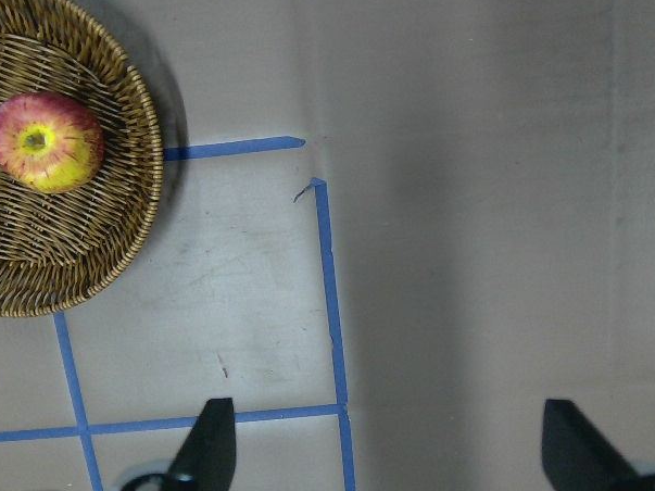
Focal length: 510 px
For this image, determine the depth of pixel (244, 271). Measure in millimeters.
437 millimeters.
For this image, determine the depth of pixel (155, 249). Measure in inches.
17.1 inches.
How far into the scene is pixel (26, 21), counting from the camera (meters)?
0.384 meters.
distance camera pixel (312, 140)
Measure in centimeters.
40.8 centimeters.
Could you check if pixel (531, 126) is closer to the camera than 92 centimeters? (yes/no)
Yes.
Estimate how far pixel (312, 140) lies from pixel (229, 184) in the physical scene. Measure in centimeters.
7.7 centimeters.
